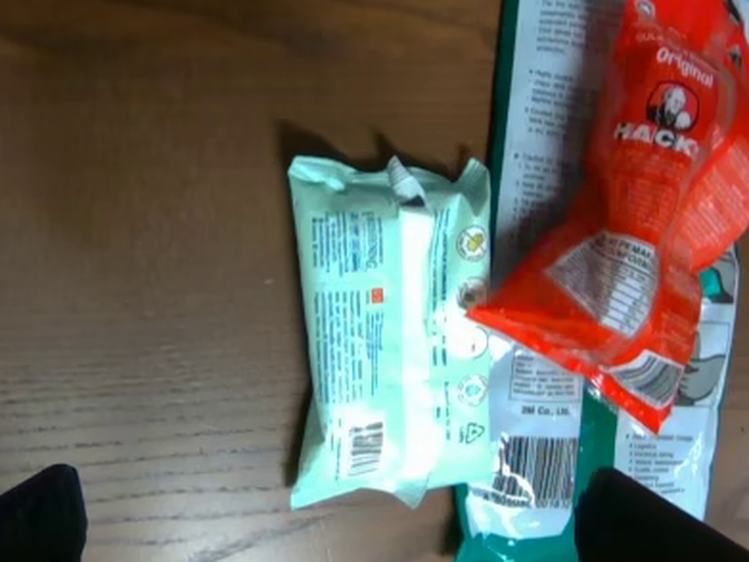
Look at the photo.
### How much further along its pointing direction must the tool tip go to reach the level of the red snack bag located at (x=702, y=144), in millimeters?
141 millimeters

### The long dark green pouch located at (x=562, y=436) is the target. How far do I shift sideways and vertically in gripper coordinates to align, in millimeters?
Right: 101 millimeters, down: 103 millimeters

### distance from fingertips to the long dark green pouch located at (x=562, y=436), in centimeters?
19.9 centimeters

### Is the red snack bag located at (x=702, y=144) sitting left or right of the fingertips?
Right

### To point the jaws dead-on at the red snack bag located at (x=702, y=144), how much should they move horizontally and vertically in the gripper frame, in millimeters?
Right: 129 millimeters, up: 21 millimeters

